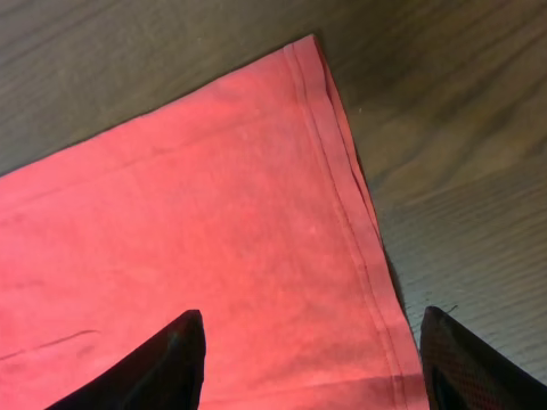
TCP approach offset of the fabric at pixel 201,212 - 140 mm
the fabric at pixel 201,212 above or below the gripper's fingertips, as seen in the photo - above
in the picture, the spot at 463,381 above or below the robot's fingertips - below
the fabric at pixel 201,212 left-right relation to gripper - left
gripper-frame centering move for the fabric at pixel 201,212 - left: 70 mm, down: 32 mm
